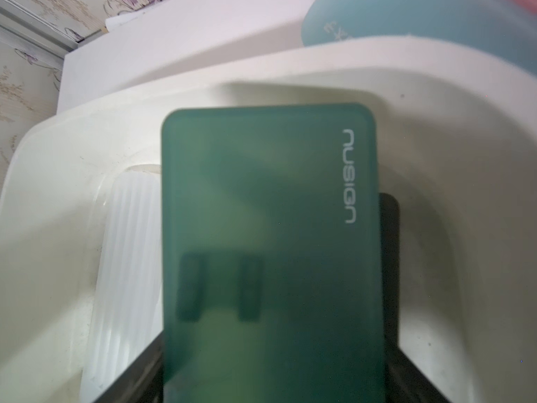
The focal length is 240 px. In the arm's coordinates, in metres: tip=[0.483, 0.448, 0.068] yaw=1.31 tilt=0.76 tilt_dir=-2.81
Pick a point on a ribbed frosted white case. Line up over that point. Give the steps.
Ribbed frosted white case: pixel (127, 247)
Spot straight below the gripper: (318, 304)
Error right in the image ≈ -0.192 m
Error up in the image ≈ 0.028 m
Image right, in the arm's axes = (cos(yaw), sin(yaw)) = (cos(1.31), sin(1.31)) = (0.258, 0.966)
Image up, in the arm's axes = (-sin(yaw), cos(yaw)) = (-0.966, 0.258)
Move = error right * image right + error up * image up = -0.192 * (0.258, 0.966) + 0.028 * (-0.966, 0.258) = (-0.077, -0.178) m
Goal = tip + move = (0.483, 0.448) + (-0.077, -0.178) = (0.406, 0.270) m
Distance to move = sqrt((-0.077)^2 + (-0.178)^2) = 0.194 m
Lined up to begin with (within 0.02 m)? 0.194 >= 0.02, so no
